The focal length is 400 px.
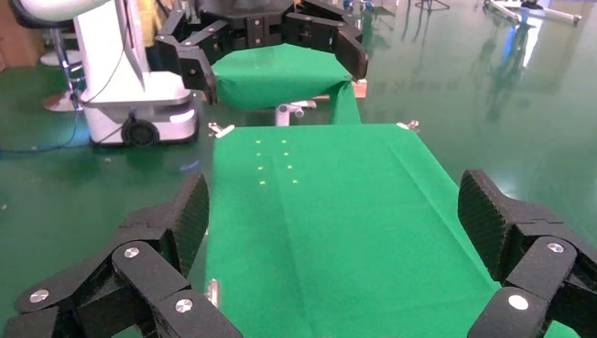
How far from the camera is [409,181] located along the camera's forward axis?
861 mm

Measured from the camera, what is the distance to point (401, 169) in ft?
2.953

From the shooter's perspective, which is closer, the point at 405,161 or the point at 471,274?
the point at 471,274

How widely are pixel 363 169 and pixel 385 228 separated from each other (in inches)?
7.75

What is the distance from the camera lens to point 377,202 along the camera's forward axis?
0.813m

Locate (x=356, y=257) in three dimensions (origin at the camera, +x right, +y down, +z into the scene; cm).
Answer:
(10.1, 15.4, 69.4)

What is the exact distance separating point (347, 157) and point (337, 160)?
0.098 ft

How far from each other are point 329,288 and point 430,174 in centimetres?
38.7

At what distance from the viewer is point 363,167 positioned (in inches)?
36.02

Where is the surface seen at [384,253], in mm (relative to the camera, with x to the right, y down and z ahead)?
(151, 148, 702)

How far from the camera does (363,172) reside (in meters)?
0.897

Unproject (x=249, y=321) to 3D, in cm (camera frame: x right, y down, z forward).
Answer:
(-7.3, 22.8, 60.2)

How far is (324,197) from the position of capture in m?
0.830

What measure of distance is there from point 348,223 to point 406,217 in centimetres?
11.4

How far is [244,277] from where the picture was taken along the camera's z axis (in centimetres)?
67.1

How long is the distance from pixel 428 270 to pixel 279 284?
0.248 meters

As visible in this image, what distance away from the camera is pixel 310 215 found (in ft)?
2.580

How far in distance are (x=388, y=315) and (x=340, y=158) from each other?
16.74 inches

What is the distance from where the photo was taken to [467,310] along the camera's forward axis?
0.604 metres
